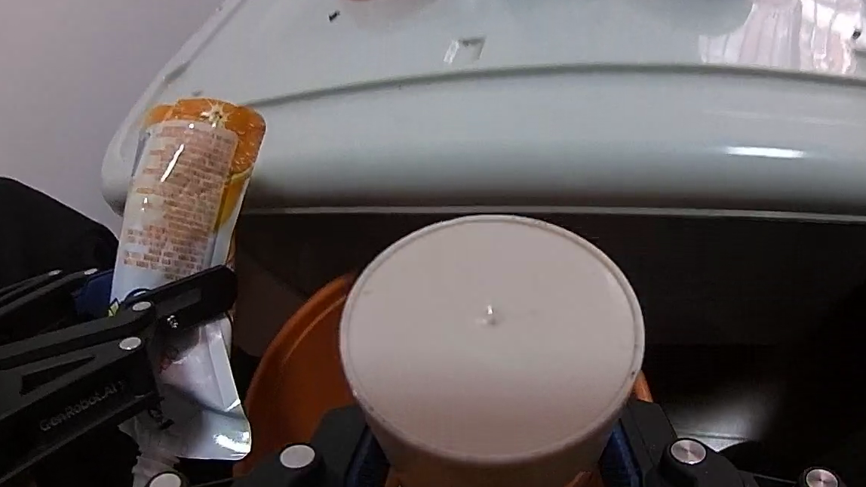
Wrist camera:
Can you estimate how wide the white lid located at 492,337 actually is?
=> around 5 centimeters
Depth reading at the white lid located at 492,337?
=> around 7 centimeters
